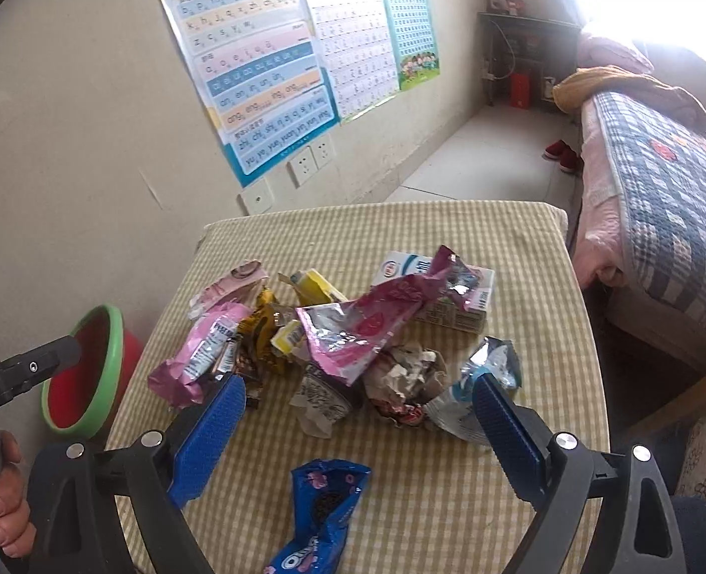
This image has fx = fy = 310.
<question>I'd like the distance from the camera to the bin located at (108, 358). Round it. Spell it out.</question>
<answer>Twelve inches.</answer>
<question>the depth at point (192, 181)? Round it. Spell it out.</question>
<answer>Twenty-three inches.</answer>
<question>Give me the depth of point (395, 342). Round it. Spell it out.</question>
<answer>Eleven inches.</answer>
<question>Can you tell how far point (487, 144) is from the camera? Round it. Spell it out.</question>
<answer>Fifty-four inches.</answer>
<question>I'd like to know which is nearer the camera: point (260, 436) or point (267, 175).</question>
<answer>Point (260, 436).</answer>
